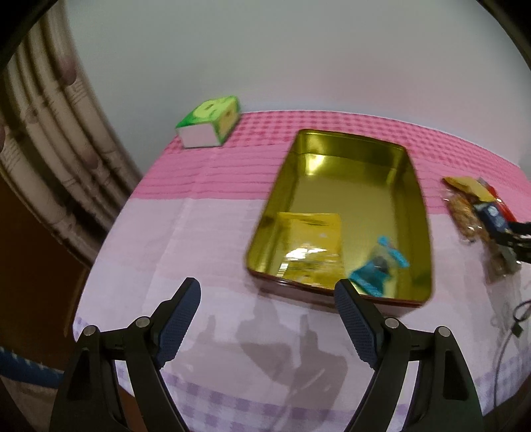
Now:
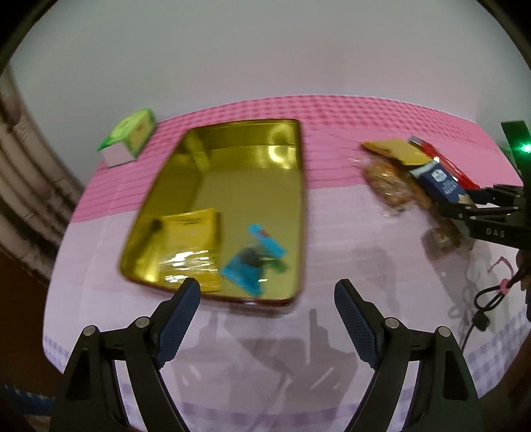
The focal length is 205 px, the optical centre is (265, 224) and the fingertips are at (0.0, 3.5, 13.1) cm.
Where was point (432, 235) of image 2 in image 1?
[491, 263]
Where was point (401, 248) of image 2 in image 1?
[470, 271]
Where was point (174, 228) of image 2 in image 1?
[297, 226]
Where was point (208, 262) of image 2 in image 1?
[335, 265]
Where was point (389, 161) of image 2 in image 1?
[465, 196]
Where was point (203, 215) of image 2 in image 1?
[327, 218]
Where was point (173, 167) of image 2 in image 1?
[289, 164]
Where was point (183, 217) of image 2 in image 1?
[305, 217]
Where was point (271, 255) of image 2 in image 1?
[397, 265]
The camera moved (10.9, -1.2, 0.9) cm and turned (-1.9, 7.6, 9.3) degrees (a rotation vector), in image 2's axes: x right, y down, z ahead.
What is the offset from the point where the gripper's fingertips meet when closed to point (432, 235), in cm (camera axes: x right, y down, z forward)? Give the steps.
In image 1: (491, 263)
Lens distortion: too large to triangulate
Depth by eye ≈ 18.7 cm
Right of the camera ≈ 20.2 cm
Down from the camera ≈ 1.3 cm
From the fingertips = (right, down, depth) − fingertips = (20.2, 1.3, 18.7) − (0.0, 3.5, 13.1) = (20.2, -2.2, 5.6) cm
Would closing now pinch that exact spot? no
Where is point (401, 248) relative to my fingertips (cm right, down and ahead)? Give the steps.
In image 1: (470, 271)
Lens distortion: too large to triangulate
Depth by eye ≈ 18.7 cm
Right of the camera ≈ 14.8 cm
Down from the camera ≈ 2.5 cm
From the fingertips = (right, down, depth) − fingertips = (14.8, 2.5, 18.7) − (0.0, 3.5, 13.1) = (14.8, -1.0, 5.6) cm
Would closing now pinch that exact spot? no
